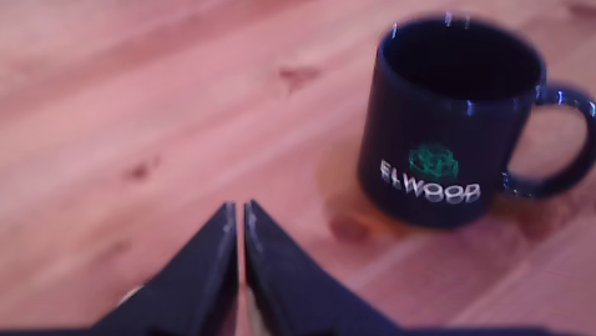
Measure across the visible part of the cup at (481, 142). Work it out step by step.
True span: about 11.0 cm
Opposite edges: (468, 222), (501, 28)
Span in the image = sqrt((501 - 468)^2 + (222 - 28)^2) = 197 px
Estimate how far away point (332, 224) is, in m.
0.33
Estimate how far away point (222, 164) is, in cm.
37.1
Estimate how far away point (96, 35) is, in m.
0.49
